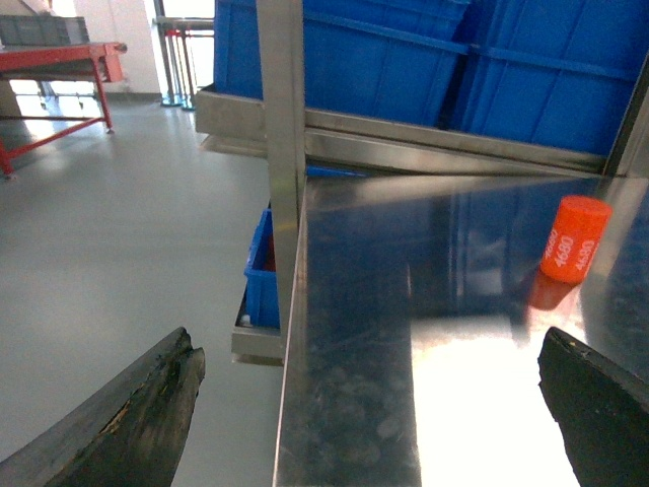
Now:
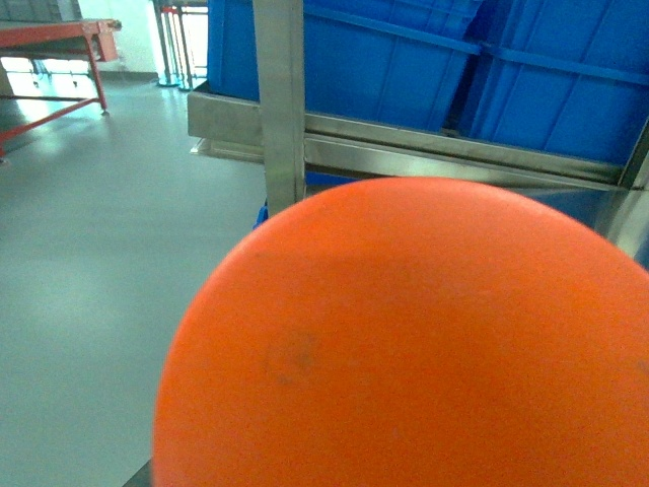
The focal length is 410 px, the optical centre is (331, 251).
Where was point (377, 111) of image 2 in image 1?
[373, 109]
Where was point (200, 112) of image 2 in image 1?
[207, 109]
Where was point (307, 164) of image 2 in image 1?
[308, 157]
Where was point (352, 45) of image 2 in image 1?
[348, 47]
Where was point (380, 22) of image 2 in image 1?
[374, 25]
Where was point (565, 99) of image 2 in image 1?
[549, 94]
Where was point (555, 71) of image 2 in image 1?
[538, 67]
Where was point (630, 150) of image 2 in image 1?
[613, 141]
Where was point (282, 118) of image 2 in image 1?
[284, 112]
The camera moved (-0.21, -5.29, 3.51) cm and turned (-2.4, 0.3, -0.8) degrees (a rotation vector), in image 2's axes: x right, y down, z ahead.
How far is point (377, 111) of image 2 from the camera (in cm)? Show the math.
In image 1: (373, 109)
Lens distortion: small
Without the rotation = (373, 109) rotated by (2.4, -0.3, 0.8) degrees = (374, 90)
Parallax in y = 90 - 111 = -21 px
Pixels from centre = 90 - 251 = -161 px
Depth = (focal length · move down - pixels from centre · move ahead) / parallax = (410 · (-5.29) - (-161) · 3.51) / (-21) = (-2168.9 - (-565.11)) / (-21) = -1603.79 / (-21) = 76.4 cm
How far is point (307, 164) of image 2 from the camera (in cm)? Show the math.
In image 1: (308, 157)
Lens distortion: small
Without the rotation = (308, 157) rotated by (2.4, -0.3, 0.8) degrees = (307, 138)
Parallax in y = 138 - 164 = -26 px
Pixels from centre = 138 - 251 = -113 px
Depth = (focal length · move down - pixels from centre · move ahead) / parallax = (410 · (-5.29) - (-113) · 3.51) / (-26) = (-2168.9 - (-396.63)) / (-26) = -1772.27 / (-26) = 68.2 cm
